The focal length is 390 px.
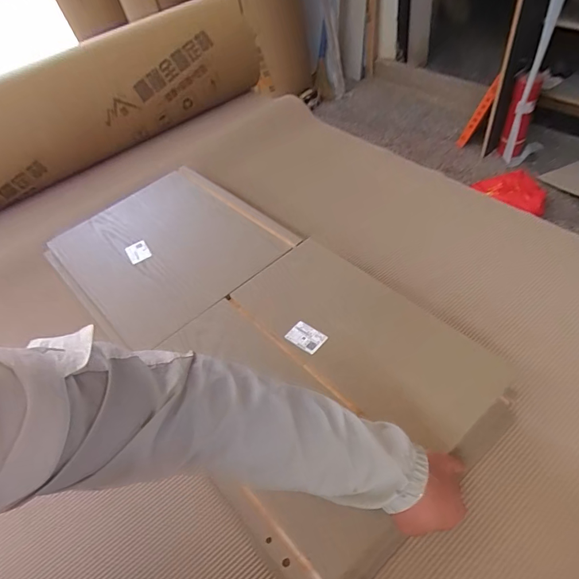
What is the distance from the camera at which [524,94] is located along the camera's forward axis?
1.902 m

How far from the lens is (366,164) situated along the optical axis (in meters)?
1.240

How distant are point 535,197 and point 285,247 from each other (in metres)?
1.598

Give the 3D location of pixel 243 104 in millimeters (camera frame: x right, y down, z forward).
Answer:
(-129, -541, 1284)

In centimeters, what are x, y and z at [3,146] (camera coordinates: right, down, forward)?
(-64.6, -31.3, 100.8)

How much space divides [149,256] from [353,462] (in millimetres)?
596

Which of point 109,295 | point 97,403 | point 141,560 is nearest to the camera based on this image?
point 97,403

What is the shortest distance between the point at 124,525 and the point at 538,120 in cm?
261.5

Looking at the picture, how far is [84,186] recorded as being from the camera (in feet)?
3.818

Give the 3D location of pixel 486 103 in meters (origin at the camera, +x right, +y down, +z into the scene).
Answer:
(1.011, -0.917, 2.039)

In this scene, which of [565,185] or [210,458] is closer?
[210,458]

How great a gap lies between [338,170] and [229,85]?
0.401 m

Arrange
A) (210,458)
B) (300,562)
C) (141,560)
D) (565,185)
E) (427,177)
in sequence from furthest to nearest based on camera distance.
(565,185) > (427,177) > (141,560) > (300,562) > (210,458)

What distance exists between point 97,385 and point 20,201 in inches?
40.63

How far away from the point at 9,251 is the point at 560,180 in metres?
2.291

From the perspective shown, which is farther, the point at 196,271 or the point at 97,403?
the point at 196,271

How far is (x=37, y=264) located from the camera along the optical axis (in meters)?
1.105

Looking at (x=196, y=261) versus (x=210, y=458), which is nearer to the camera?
(x=210, y=458)

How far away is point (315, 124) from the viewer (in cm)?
119.9

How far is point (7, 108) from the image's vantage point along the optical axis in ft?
3.190

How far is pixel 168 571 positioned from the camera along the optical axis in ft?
1.529

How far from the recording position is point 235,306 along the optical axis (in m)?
0.678

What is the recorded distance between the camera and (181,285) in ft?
2.401
